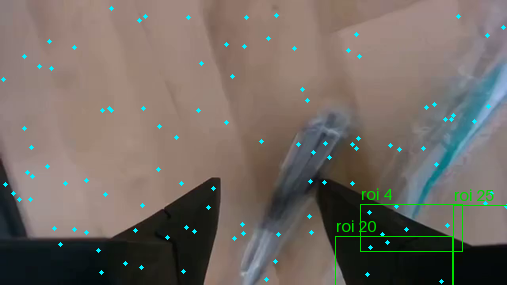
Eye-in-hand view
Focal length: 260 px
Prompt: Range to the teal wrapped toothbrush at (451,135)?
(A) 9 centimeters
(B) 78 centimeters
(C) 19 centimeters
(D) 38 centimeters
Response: A

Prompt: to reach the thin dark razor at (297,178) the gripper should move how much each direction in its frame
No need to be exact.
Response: Right: 1 centimeter; up: 0 centimeters; forward: 0 centimeters.

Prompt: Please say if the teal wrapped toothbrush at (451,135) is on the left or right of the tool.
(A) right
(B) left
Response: A

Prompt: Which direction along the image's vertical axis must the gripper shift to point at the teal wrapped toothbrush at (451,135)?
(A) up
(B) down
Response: A

